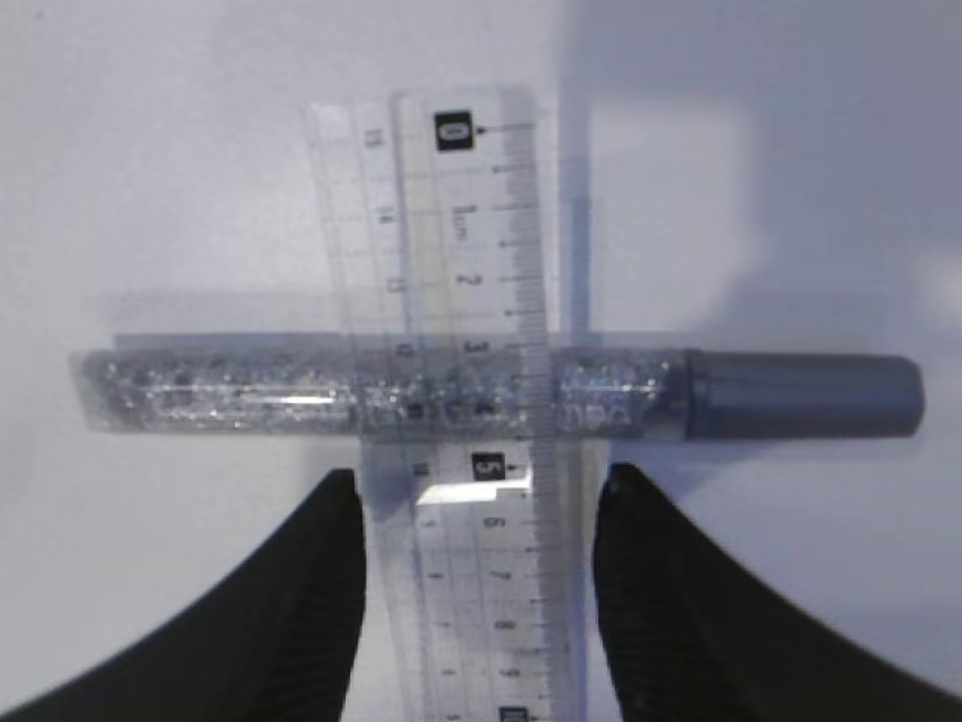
Query: am I lined up on the ruler at (474, 285) to within 2in
Reply YES or NO.
Result: YES
Query: Check the distance from my fingertips to the silver pen at (496, 391). In inches, please. Reply in plain English.
Result: That's about 0.7in.
Query: How far must the end effector move forward until its tips are level with the ruler at (474, 285) (inches)? Reply in plain English.
Result: Estimated 0.4in.
